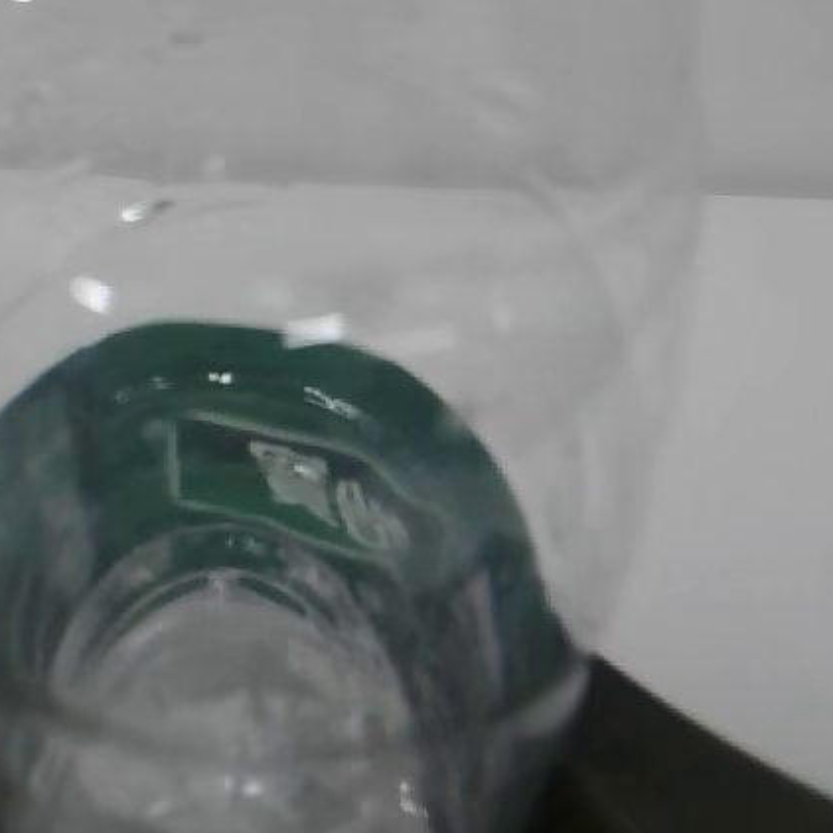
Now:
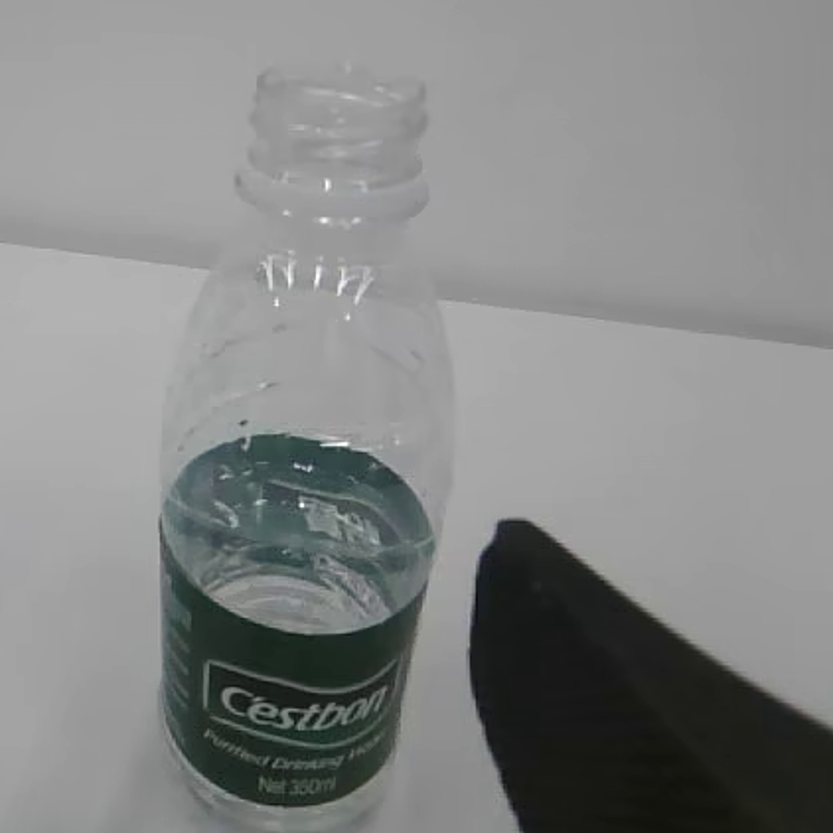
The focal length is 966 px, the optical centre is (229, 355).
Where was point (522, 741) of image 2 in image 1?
on the gripper
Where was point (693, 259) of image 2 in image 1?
[751, 88]
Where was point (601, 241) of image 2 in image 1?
[624, 74]
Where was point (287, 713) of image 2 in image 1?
out of view
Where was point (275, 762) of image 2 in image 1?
out of view
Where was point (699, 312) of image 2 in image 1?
[757, 165]
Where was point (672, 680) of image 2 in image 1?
on the gripper
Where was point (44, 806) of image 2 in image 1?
out of view
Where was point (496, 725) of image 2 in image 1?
on the gripper
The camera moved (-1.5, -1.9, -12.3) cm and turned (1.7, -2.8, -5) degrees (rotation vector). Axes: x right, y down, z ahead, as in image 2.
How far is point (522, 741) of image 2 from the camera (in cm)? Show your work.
Match in image 1: it moves with the camera, so can't triangulate
Depth ≈ 10.2 cm
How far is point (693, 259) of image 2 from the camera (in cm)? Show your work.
Match in image 1: (751, 88)
Lens distortion: small
With the camera's turn undone = (751, 88) rotated by (-1.7, 2.8, 5) degrees = (830, 161)
Disparity in x = 830 - 693 = 137 px
Pixels from centre = 830 - 229 = 601 px
Depth = (focal length * move right - pixels from centre * move ahead) / disparity = (966 * (-1.5) - 601 * (-12.3)) / 137 = (-1449 - (-7392.3)) / 137 = 5943.3 / 137 = 43.4 cm
